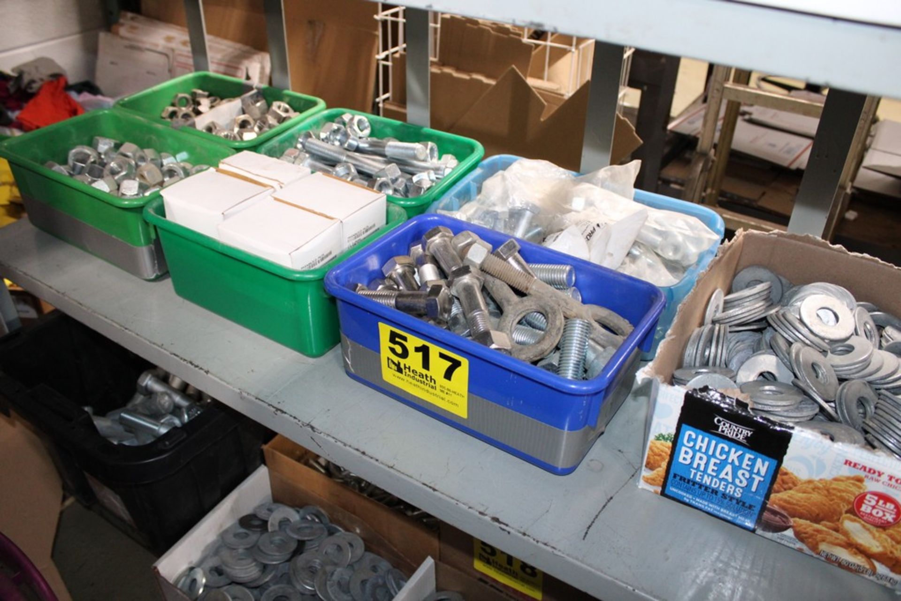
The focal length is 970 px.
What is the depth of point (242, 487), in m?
1.33
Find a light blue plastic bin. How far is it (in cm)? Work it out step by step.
Position in the image: (642, 197)
Endpoints: (463, 178), (704, 268)
Apparent size = √((704 − 463)² + (268 − 178)²) = 257 px
True size ≈ 30.2 cm
Distance = focal length × true size ÷ apparent size = 970 × 30.2 ÷ 257 = 114.0 cm
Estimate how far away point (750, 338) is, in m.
1.01
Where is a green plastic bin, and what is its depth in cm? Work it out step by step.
Position in the image: (256, 285)
Endpoints: (144, 215), (337, 310)
Apparent size = √((337 − 144)² + (310 − 215)²) = 215 px
True size ≈ 23.3 cm
Distance = focal length × true size ÷ apparent size = 970 × 23.3 ÷ 215 = 105.1 cm
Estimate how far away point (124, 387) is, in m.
1.54
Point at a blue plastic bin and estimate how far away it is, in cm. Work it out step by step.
Position in the image: (493, 376)
Endpoints: (339, 312), (628, 393)
Apparent size = √((628 − 339)² + (393 − 312)²) = 300 px
True size ≈ 28.6 cm
Distance = focal length × true size ÷ apparent size = 970 × 28.6 ÷ 300 = 92.5 cm
